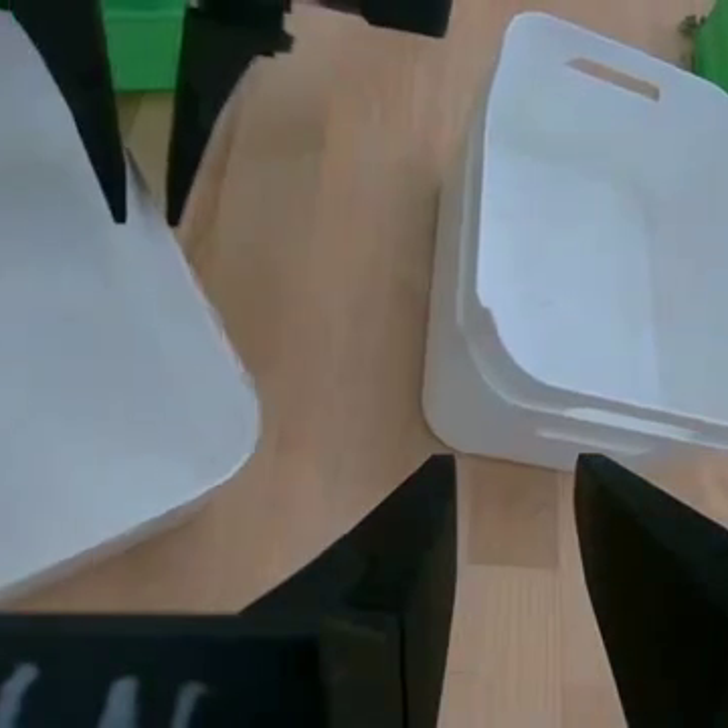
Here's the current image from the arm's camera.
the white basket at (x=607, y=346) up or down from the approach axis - Down.
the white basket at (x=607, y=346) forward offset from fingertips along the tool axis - 25 cm.
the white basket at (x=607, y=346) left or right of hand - Right.
